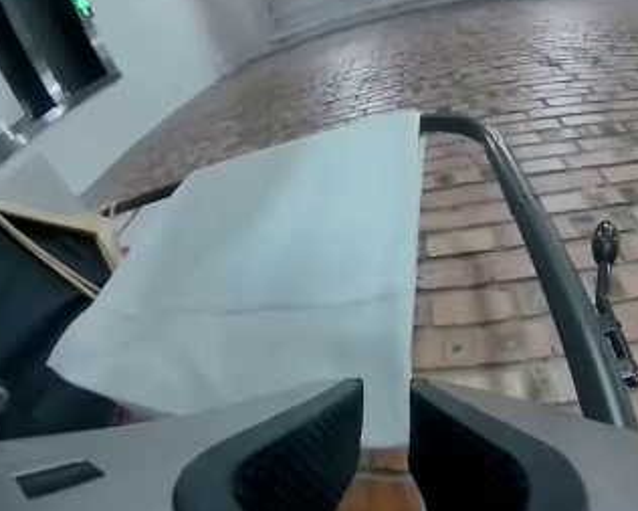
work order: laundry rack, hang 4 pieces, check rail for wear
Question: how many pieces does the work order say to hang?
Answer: it says to hang 4 pieces.

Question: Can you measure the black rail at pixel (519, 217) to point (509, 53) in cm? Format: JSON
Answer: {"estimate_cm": 129.4}

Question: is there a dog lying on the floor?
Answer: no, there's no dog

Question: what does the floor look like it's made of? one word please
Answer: brick

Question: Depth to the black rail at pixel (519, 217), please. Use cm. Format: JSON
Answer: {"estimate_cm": 19.2}

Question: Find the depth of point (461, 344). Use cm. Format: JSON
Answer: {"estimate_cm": 35.9}

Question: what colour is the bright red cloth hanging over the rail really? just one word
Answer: white

